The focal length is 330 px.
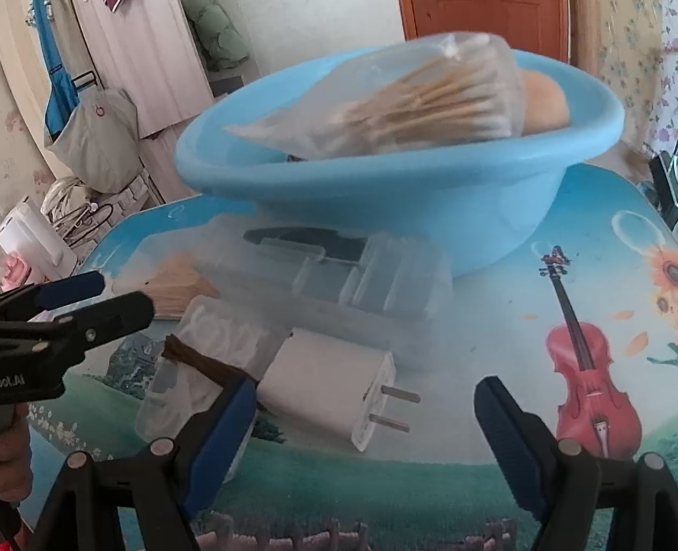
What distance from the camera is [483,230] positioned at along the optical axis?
0.123 m

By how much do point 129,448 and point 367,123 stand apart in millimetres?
193

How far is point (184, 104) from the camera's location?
739 mm

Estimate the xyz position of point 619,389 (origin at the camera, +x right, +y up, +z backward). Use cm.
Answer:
(12.4, -5.0, -10.0)

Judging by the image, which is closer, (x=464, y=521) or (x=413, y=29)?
(x=464, y=521)

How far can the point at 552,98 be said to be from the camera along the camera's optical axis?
0.276 feet

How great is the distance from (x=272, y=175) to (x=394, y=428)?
104 millimetres

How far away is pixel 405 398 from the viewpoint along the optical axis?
12.9 cm

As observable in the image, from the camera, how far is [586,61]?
3.198ft

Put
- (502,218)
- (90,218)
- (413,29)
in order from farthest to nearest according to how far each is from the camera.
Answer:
(413,29) > (90,218) > (502,218)

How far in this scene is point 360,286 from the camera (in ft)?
0.332

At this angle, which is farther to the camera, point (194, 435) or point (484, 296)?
point (484, 296)

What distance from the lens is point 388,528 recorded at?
0.093 m

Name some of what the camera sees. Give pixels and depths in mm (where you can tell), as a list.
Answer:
- blue basin [402, 185]: 79 mm
- clear compartment box [348, 277]
- white plug adapter [337, 395]: 111 mm
- brown band [203, 362]

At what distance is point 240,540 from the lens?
0.098m

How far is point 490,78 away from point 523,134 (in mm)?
22

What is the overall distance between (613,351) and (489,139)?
0.119 metres

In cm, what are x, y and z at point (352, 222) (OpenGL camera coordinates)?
(0.4, 1.8, -11.2)
